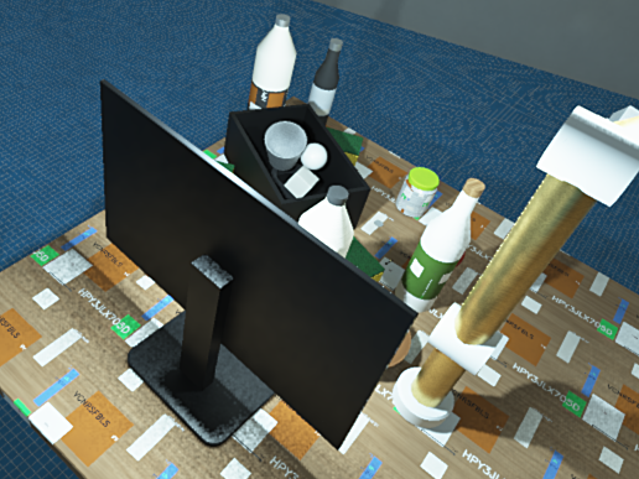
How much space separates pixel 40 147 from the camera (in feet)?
8.130

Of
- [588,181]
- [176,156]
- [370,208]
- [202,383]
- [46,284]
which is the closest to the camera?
[588,181]

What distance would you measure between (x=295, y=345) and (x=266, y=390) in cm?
25.0

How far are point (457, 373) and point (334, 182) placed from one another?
0.541 meters

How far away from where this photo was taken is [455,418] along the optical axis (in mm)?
1041

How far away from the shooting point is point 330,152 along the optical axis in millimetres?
1318

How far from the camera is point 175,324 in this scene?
1019mm

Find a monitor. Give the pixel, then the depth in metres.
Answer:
(239, 290), 0.782 metres

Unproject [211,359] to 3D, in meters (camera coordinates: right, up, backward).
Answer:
(-0.165, -0.182, -0.892)

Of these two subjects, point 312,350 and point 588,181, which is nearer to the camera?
point 588,181

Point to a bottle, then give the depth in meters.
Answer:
(326, 82), 1.429 meters

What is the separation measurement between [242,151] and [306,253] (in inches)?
25.93

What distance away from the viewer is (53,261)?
105.7 cm

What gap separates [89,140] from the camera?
2582 millimetres

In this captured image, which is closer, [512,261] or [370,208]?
[512,261]

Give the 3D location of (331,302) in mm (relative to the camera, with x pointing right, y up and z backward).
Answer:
(12, -70, -673)

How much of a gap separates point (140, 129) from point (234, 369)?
44.3 centimetres

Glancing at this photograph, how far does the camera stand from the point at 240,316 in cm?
81.2

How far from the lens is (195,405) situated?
36.58 inches
